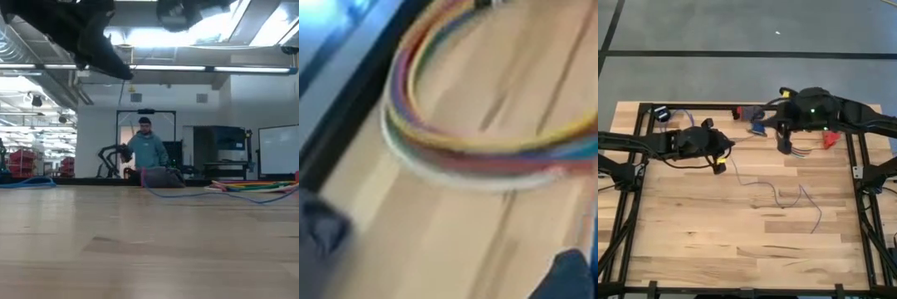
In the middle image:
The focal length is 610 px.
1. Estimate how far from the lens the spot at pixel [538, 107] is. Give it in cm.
44.5 centimetres
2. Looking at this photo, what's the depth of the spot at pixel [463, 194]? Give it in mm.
412 millimetres
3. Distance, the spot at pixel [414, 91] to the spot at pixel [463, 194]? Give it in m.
0.118 metres
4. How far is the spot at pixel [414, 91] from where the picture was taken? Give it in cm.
49.4 centimetres
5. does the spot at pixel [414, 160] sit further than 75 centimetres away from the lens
no
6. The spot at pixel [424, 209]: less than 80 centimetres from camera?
yes
